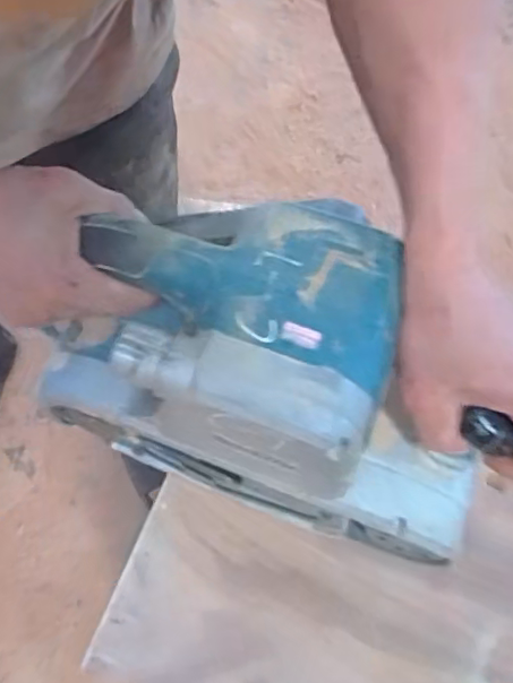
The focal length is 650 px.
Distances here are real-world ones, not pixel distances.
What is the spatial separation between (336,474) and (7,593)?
79.6 centimetres

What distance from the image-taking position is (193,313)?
36.9 cm

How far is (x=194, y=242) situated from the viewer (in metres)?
0.359

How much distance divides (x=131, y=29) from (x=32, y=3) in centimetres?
19.6

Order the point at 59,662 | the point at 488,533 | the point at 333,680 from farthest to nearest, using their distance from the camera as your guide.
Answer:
1. the point at 59,662
2. the point at 488,533
3. the point at 333,680

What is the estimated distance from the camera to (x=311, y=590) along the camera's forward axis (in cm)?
45.1

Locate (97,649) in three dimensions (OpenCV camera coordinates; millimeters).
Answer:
(-105, 200, 415)

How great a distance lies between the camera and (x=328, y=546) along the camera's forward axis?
0.465 metres

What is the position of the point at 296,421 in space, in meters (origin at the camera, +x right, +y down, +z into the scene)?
(0.017, 0.039, 0.324)

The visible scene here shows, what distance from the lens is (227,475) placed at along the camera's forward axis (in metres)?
0.439

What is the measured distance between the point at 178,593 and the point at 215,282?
8.74 inches

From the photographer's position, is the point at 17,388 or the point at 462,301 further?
the point at 17,388

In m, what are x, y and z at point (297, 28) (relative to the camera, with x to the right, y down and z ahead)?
(0.094, -0.794, 1.648)

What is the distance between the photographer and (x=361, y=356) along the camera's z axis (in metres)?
0.347

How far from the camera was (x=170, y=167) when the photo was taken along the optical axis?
61.5 centimetres

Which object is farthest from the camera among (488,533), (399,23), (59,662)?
(59,662)

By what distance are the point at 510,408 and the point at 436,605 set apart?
0.165m

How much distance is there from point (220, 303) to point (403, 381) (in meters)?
0.112

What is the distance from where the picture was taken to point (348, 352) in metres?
0.343

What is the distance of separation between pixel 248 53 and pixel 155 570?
4.693 feet

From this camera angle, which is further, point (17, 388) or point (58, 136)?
point (17, 388)

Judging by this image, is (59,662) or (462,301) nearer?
(462,301)

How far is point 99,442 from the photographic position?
1.096 meters
